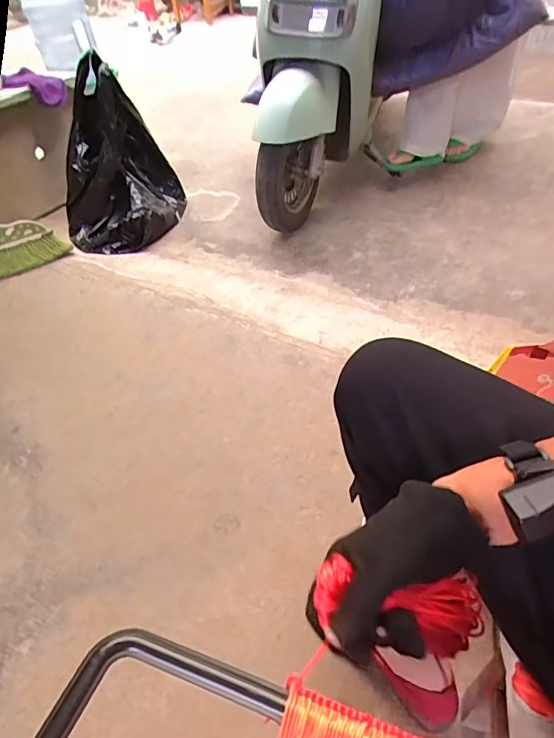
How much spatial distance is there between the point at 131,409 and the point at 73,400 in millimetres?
155

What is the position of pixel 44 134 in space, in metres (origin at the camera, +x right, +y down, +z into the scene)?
(-0.870, -0.878, 1.824)

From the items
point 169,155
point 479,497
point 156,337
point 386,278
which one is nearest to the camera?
point 479,497

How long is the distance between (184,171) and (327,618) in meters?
2.06

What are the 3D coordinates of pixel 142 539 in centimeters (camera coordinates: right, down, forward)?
(-24.7, 31.4, 89.8)

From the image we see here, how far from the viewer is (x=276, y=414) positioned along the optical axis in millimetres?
1090

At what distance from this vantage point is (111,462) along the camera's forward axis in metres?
1.01

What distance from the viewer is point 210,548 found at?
0.88 metres

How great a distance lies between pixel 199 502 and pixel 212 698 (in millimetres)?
323

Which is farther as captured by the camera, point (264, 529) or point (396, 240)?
point (396, 240)

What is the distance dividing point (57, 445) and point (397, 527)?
3.007 feet

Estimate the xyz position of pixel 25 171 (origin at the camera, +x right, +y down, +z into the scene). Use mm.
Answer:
(-947, -745, 1834)

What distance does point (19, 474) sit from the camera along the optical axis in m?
1.01

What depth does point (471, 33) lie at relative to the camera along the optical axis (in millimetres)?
1438

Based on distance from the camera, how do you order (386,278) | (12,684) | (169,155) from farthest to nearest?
(169,155), (386,278), (12,684)

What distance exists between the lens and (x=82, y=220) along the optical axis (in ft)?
5.76

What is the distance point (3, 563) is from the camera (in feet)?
2.85

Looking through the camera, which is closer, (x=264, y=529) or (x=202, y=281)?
(x=264, y=529)

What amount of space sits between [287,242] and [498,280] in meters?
0.66

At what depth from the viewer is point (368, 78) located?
5.773ft

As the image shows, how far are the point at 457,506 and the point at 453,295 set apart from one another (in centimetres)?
113.5

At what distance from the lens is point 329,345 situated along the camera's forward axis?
4.051ft

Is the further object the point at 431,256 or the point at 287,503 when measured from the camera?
the point at 431,256
